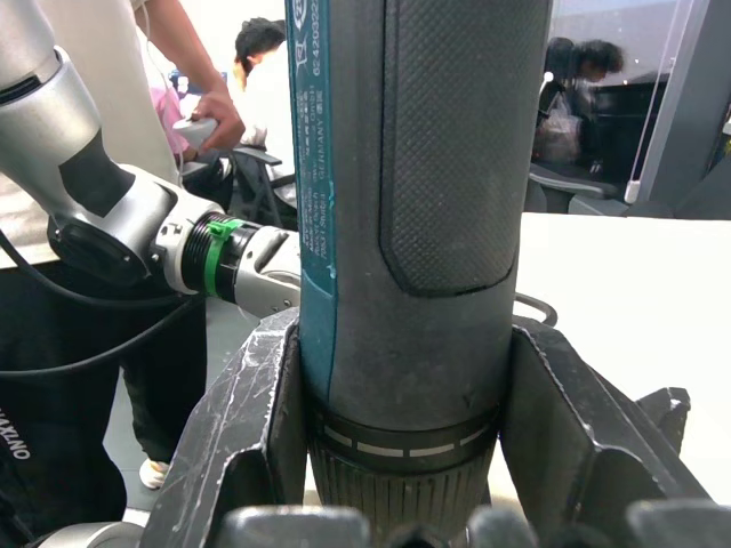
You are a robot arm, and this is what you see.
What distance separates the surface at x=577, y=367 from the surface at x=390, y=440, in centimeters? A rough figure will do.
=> Around 3 centimeters, point to point.
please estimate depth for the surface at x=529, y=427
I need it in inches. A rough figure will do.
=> Its depth is about 3 inches.
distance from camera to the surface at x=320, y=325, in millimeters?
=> Somewhere near 71 millimeters.
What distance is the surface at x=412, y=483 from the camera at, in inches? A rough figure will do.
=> I'd say 3 inches.
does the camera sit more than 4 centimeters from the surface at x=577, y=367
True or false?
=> True
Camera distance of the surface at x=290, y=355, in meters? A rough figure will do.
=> The surface at x=290, y=355 sits about 0.07 meters away.
